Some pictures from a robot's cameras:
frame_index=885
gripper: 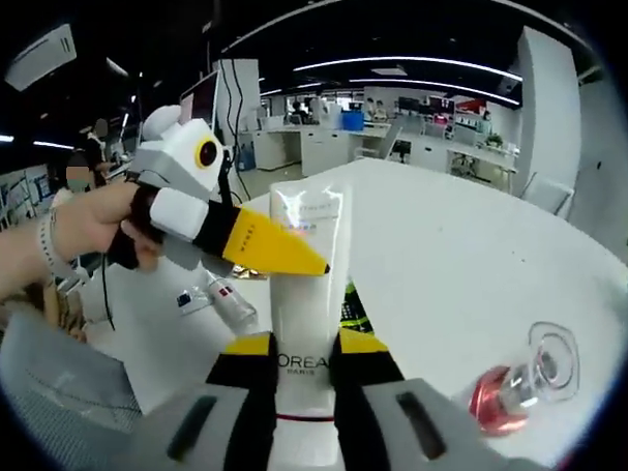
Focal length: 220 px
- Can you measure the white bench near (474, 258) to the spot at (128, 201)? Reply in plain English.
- I get 19.6 in.
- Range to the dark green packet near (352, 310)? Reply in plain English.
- It's about 10.5 in away.
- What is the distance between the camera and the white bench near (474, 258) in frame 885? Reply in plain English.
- Roughly 13.2 in from the viewpoint.
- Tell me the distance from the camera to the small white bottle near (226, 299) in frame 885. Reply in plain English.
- About 10.0 in.
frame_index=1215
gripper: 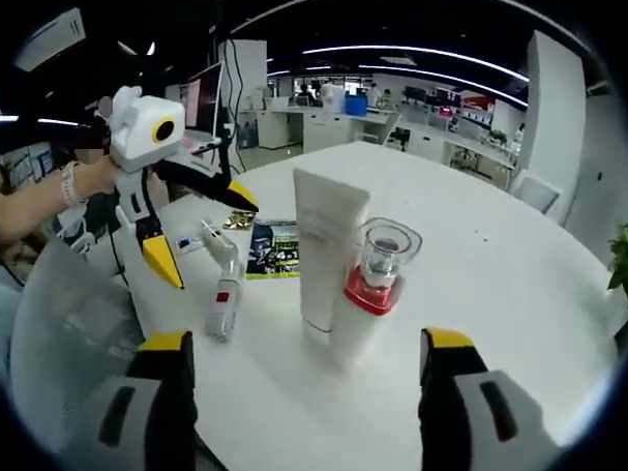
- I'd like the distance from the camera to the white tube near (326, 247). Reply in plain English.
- Roughly 6.1 in.
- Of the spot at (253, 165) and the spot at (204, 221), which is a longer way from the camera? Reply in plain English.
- The spot at (253, 165) sits farther back.
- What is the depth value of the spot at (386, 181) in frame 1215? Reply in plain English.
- Depth: 24.8 in.
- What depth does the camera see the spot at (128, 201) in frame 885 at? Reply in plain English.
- Around 4.3 in.
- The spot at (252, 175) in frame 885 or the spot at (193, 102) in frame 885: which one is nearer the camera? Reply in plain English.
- The closer one is the spot at (193, 102) in frame 885.
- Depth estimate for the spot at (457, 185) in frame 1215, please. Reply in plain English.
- Approximately 25.9 in.
